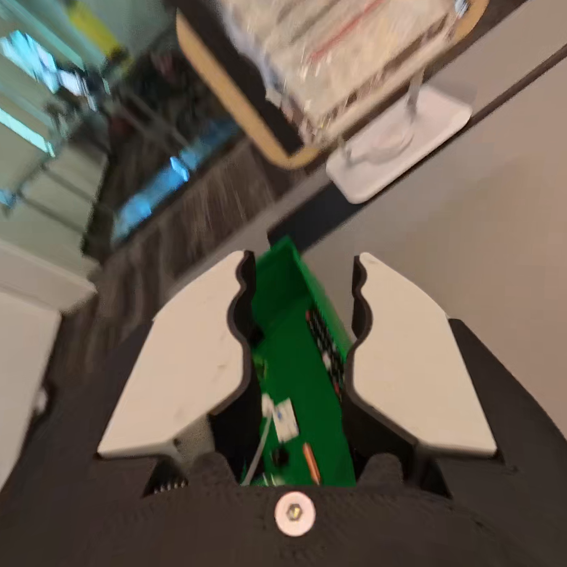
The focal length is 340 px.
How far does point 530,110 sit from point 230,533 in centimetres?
58.3

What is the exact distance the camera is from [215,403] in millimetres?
71

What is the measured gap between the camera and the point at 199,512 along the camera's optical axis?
0.051 metres

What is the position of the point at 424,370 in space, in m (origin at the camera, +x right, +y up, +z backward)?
(0.033, -0.020, -0.076)

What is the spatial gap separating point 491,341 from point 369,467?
338 mm

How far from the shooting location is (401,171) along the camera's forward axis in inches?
20.43

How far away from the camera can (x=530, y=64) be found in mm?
469

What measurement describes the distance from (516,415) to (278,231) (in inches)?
23.49

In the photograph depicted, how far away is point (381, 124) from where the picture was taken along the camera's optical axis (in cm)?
60.4

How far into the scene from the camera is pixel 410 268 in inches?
16.91

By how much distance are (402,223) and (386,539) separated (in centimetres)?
47.1

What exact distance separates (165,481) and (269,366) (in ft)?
1.425

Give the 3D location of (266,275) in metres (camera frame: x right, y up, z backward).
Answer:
(-0.022, 0.012, -0.479)

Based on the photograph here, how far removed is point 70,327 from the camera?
311.6 cm

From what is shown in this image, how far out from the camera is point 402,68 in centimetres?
41.2

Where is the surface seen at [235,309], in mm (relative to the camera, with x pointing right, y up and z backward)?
(-13, -7, -97)

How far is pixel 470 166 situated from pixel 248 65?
322 mm

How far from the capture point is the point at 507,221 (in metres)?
0.380
